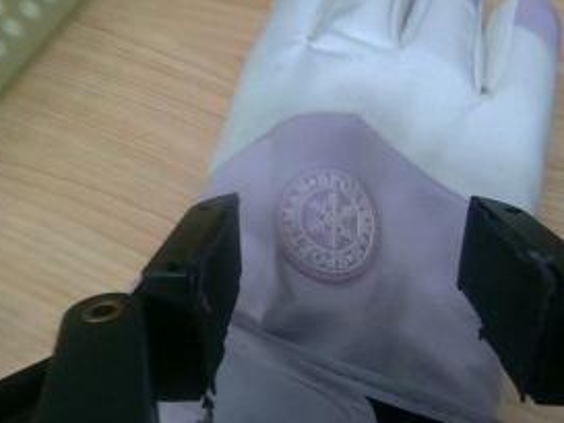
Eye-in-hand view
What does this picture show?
A white and purple glove with a round emblem lies on a wooden surface, with black gripper jaws in the foreground.
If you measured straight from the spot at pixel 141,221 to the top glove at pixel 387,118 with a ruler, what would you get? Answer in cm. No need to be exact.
Around 13cm.
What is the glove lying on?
The glove is lying on a light wood-grain surface.
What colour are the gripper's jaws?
The gripper's jaws are black.
